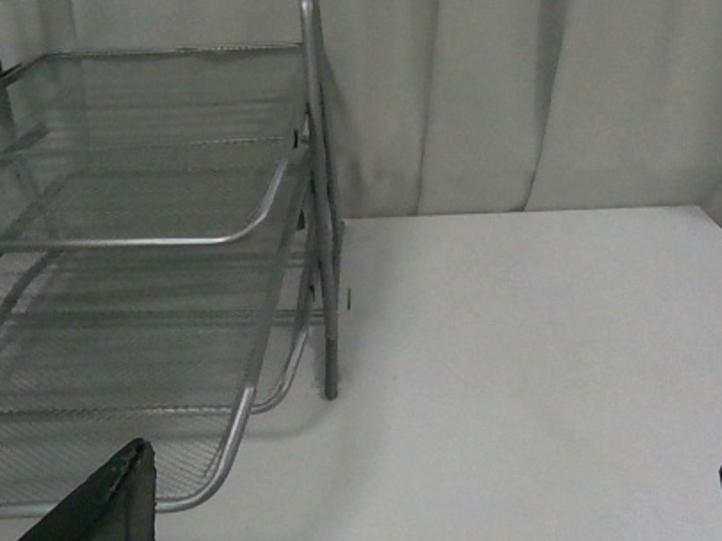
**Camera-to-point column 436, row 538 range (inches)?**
Looks like 16.3 inches.

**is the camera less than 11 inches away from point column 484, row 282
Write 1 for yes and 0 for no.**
0

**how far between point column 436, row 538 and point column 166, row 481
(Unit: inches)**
Straight line: 6.9 inches.

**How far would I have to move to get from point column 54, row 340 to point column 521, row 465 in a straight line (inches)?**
Roughly 15.4 inches in a straight line.

